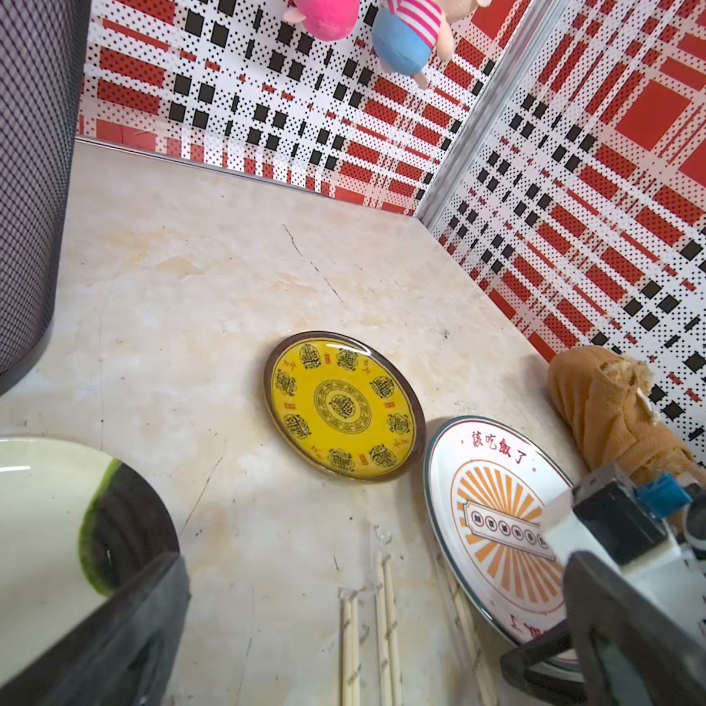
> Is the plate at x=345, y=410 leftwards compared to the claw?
Yes.
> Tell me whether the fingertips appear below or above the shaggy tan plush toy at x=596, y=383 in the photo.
Below.
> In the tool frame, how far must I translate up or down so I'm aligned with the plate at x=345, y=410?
Down by 11.4 centimeters.
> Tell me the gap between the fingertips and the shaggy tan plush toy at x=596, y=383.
43.5 centimeters.
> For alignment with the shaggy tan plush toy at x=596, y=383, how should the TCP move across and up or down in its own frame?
Right by 25.2 centimeters, then down by 14.8 centimeters.
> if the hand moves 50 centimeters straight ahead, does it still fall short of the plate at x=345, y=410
No.
